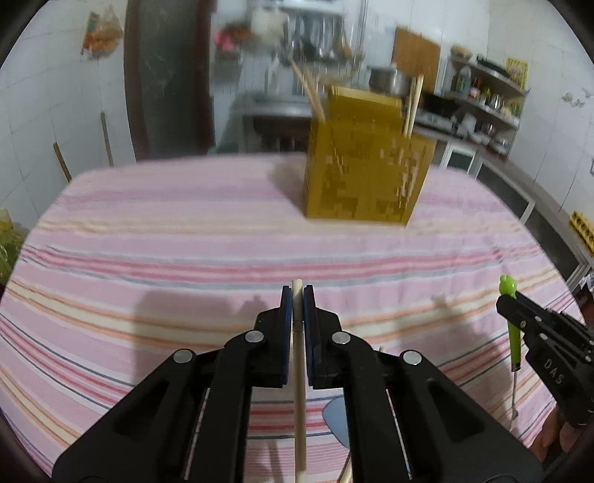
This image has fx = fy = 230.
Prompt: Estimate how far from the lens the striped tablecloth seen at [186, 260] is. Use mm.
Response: 223

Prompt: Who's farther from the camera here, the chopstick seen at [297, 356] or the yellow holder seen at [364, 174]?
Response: yellow holder

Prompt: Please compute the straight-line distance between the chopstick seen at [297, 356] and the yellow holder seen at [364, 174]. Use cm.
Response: 21.9

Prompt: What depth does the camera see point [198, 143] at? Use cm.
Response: 142.7

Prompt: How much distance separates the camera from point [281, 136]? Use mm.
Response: 1018

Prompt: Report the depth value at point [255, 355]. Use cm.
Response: 7.1

